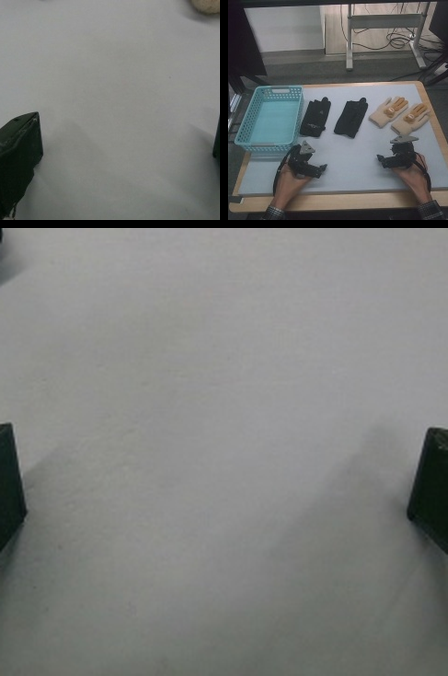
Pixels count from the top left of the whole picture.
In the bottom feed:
Guess how far the surface at (326, 480) is from the lens.
10.5 centimetres
Guess how far the surface at (66, 613) is from the lens.
8.6 centimetres
Guess how far the surface at (197, 297) is from the lens.
12.5 centimetres
Guess how far the surface at (139, 268) is from the lens.
12.8 centimetres
Guess how far the surface at (268, 301) is from the lens.
12.8 centimetres
Guess how far the surface at (51, 507) is from the lens.
9.4 centimetres
Using depth, how far is the surface at (326, 480) from the surface at (400, 652)?
4.1 centimetres
